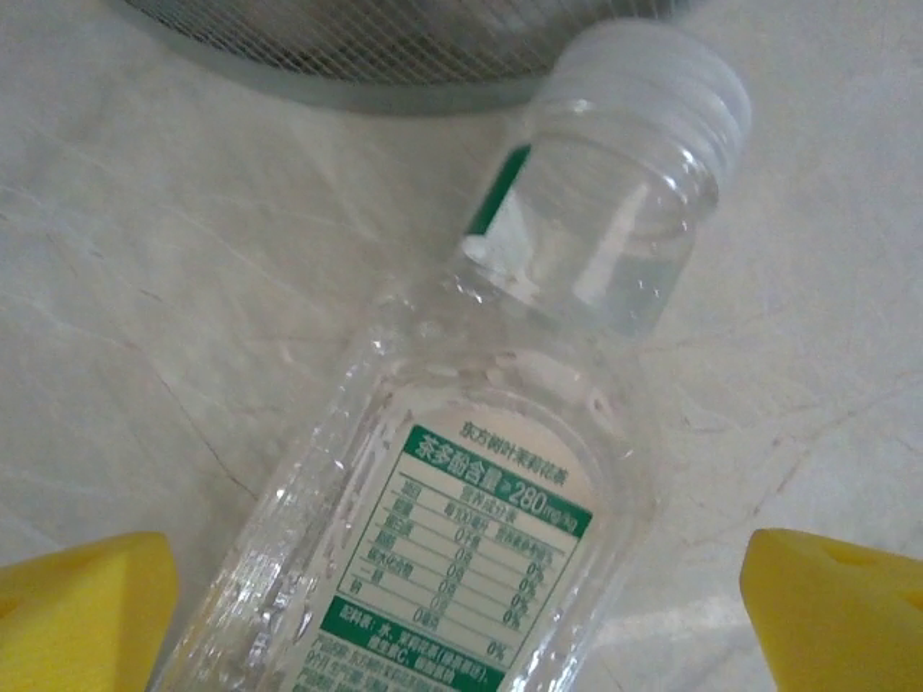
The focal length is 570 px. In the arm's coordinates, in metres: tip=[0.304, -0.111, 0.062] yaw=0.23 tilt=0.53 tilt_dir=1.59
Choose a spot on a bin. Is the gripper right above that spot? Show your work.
Bin: at (289, 36)
Spot straight below the gripper: (434, 505)
Gap right in the picture ≈ -0.031 m
Gap up in the picture ≈ 0.098 m
Picture right, in the arm's axes = (cos(yaw), sin(yaw)) = (cos(0.23), sin(0.23)) = (0.974, 0.228)
Picture up, in the arm's axes = (-sin(yaw), cos(yaw)) = (-0.228, 0.974)
Move = gap right × picture right + gap up × picture up = -0.031 × (0.974, 0.228) + 0.098 × (-0.228, 0.974) = (-0.053, 0.088) m
Target = tip + move = (0.304, -0.111) + (-0.053, 0.088) = (0.251, -0.023) m
Length of the move = √((-0.053)² + 0.088²) = 0.103 m
Lined up (within 0.02 m)? 0.103 ≥ 0.02, so no
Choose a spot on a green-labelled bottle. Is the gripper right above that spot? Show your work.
Green-labelled bottle: at (476, 505)
Spot straight below the gripper: (434, 505)
Gap right in the picture ≈ 0.010 m
Gap up in the picture ≈ 0.000 m
Picture right, in the arm's axes = (cos(yaw), sin(yaw)) = (cos(0.23), sin(0.23)) = (0.974, 0.228)
Picture up, in the arm's axes = (-sin(yaw), cos(yaw)) = (-0.228, 0.974)
Move = gap right × picture right + gap up × picture up = 0.010 × (0.974, 0.228) + 0.000 × (-0.228, 0.974) = (0.010, 0.002) m
Target = tip + move = (0.304, -0.111) + (0.010, 0.002) = (0.314, -0.109) m
Length of the move = √(0.010² + 0.002²) = 0.010 m
Lined up (within 0.02 m)? 0.010 < 0.02, so yes
